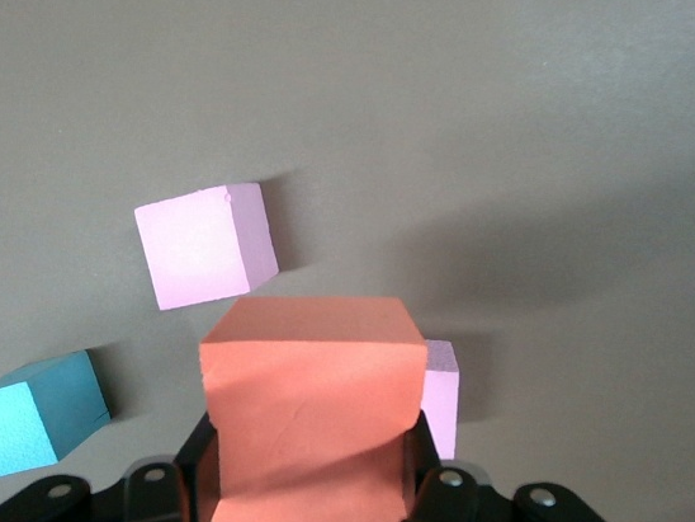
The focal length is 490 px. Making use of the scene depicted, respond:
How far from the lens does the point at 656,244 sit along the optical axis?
310mm

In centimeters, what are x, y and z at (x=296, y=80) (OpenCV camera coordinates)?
(-3.4, -11.9, 32.3)

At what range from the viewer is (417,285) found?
0.334m

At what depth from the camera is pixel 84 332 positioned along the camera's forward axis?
372 mm

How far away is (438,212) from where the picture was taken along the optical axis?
1.064 feet

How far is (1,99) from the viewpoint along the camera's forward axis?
0.351 m

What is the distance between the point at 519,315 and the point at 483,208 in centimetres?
7.5

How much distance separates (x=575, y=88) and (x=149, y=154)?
285 millimetres

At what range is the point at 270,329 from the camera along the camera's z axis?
0.469ft

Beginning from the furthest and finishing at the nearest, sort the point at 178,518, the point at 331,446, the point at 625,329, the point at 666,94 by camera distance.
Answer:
the point at 625,329 > the point at 666,94 > the point at 331,446 > the point at 178,518

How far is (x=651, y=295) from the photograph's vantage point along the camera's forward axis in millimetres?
315

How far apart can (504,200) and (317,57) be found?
0.152m

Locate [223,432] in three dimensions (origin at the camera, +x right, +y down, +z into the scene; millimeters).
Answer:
(-34, 48, 136)

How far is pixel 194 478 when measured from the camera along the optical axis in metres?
0.122

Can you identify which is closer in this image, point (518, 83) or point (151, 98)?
point (518, 83)

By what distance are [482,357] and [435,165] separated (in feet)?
0.438

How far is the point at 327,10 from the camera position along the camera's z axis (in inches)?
12.35

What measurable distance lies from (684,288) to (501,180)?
0.135 m

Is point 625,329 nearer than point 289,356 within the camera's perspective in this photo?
No

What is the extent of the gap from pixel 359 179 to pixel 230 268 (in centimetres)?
10.5

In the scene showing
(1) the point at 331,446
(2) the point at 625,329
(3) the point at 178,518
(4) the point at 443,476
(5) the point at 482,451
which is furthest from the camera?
(5) the point at 482,451

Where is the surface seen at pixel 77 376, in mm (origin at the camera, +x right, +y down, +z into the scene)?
(-198, 85, 359)

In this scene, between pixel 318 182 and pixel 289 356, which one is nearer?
pixel 289 356
